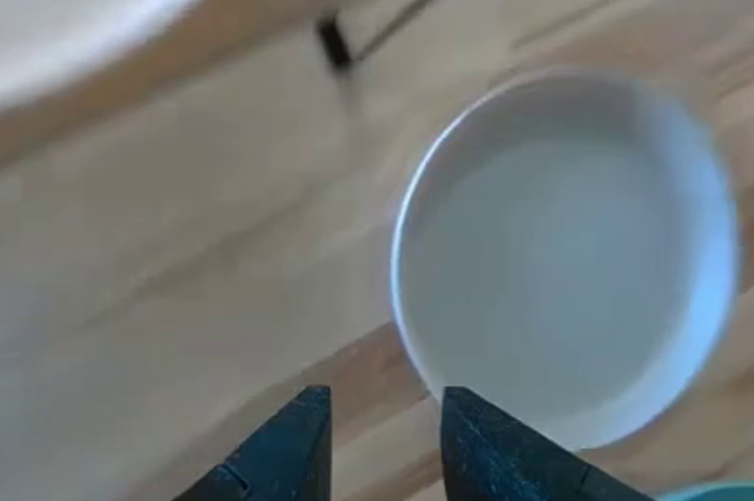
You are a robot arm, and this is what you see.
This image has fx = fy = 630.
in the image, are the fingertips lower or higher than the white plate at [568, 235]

Lower

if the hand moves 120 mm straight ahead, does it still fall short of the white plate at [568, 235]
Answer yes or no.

Yes

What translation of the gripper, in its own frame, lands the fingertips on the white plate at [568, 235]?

109 mm to the right; 21 mm down; 222 mm forward

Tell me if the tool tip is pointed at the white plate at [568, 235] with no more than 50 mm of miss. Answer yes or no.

No

